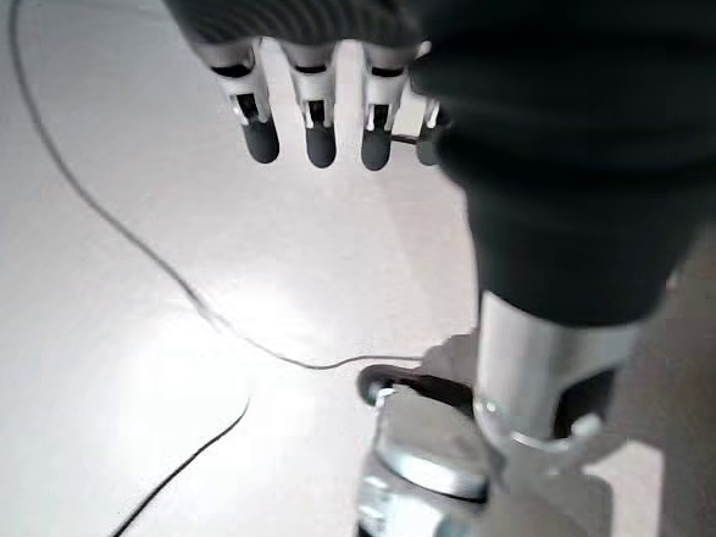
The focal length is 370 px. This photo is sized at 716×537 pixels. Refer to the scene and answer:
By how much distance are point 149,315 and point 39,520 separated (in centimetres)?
34.5

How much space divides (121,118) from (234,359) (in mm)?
517

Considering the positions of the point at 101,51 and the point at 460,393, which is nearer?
the point at 460,393

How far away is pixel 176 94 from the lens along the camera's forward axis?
0.74 m

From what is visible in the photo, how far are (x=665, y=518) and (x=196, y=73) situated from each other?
1.06m

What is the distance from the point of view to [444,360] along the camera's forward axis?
0.59 m

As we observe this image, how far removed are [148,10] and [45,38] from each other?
8.64 inches

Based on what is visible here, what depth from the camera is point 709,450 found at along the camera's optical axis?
538mm

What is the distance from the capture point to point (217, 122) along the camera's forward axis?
0.72 metres

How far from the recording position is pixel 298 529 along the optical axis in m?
0.54

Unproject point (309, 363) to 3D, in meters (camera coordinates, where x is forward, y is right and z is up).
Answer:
(0.599, -0.080, -0.154)

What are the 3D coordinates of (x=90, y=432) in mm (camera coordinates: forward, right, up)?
(579, -426, -261)

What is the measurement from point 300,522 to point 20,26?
1.11 metres

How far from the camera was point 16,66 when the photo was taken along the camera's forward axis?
0.78m

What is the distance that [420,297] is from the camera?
24.54 inches

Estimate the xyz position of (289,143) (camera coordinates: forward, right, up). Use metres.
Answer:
(0.708, -0.127, 0.231)

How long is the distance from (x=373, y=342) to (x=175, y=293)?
35.0 centimetres

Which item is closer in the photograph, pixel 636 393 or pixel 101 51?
pixel 636 393

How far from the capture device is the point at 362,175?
68.5 centimetres

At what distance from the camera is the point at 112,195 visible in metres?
0.69
